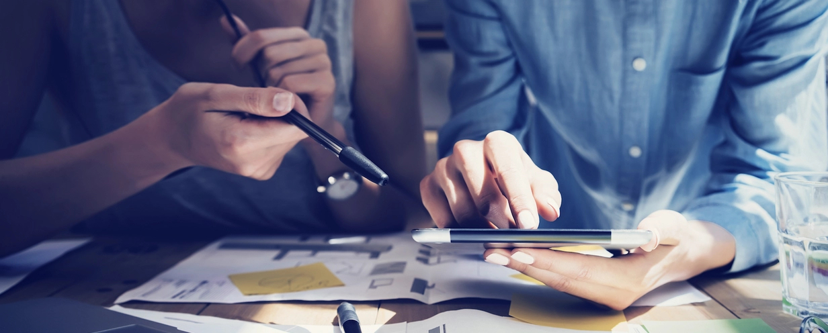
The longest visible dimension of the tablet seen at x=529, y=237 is 19.0 centimetres.
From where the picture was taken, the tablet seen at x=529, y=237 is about 44.9 centimetres away.
